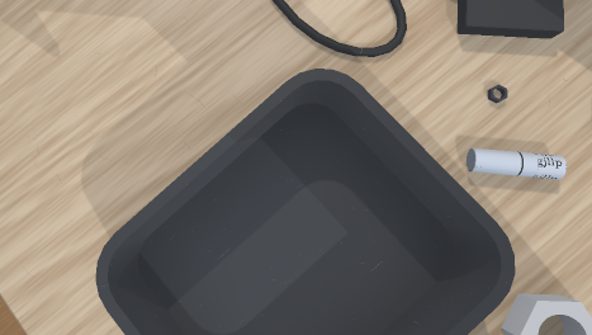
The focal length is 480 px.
**How far away does the battery @ 516,164 sit from the point where this was shot (inches)?**
About 11.9 in.

**Tell me how far into the scene the block @ 511,12 sits, measured from the camera. (Unit: inches)**
About 12.1 in from the camera.

**Report the depth value at the bin @ 303,264. (Unit: inches)**
It's about 11.8 in away.

**Tell me the distance from the viewpoint to the surface at 31,270. (Unit: inches)**
Approximately 11.5 in.

**In the actual world, the battery @ 516,164 is how far from the bin @ 303,264 (inches)?**
Around 5.4 in, point to point.

